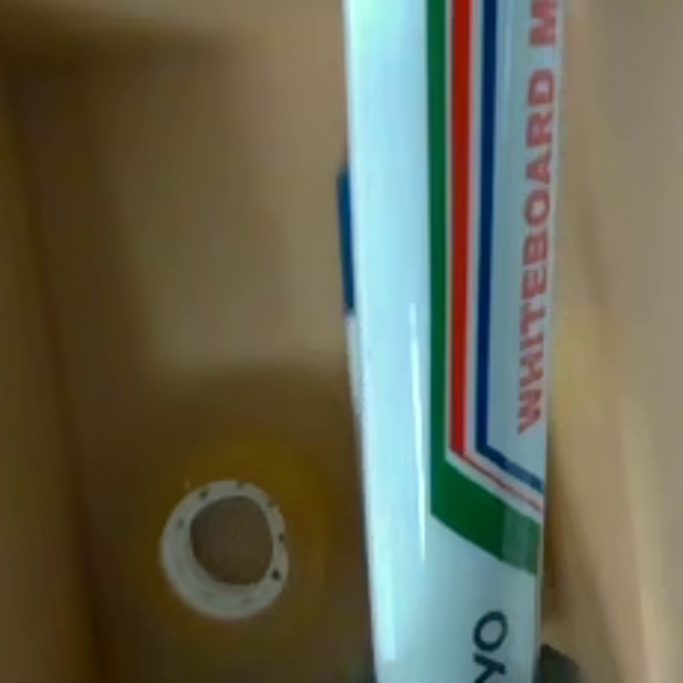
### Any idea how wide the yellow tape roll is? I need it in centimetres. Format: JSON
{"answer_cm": 5.0}

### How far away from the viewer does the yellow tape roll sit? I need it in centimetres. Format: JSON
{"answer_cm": 26.5}

